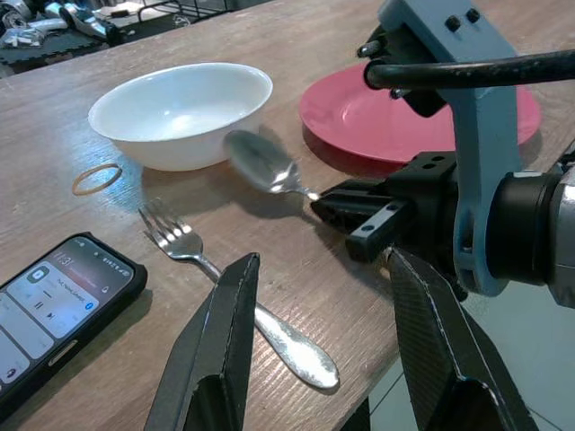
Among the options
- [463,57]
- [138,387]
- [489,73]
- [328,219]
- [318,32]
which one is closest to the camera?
[489,73]

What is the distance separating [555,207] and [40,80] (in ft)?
2.170

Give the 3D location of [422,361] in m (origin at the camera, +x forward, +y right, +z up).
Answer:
(0.078, 0.028, -0.031)

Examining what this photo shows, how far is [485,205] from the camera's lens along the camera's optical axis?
164mm

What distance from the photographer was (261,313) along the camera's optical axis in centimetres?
21.6

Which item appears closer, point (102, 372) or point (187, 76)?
point (102, 372)

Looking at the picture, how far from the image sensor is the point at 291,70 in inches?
19.04

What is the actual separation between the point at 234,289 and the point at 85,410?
0.522 feet

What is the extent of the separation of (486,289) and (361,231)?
6.6 cm

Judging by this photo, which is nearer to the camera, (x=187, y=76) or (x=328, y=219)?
(x=328, y=219)

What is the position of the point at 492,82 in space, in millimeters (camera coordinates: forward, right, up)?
(108, 60, 39)

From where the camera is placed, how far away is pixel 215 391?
0.066 metres

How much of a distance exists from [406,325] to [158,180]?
28.5 centimetres

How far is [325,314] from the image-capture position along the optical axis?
21.4 centimetres

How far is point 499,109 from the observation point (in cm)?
15.2

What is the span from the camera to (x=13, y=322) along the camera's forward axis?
8.19 inches

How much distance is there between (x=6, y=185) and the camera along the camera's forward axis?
0.343 meters

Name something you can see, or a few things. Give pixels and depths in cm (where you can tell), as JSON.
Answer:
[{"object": "tan rubber band", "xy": [95, 178]}, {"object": "fork", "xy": [295, 347], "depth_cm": 20.0}]
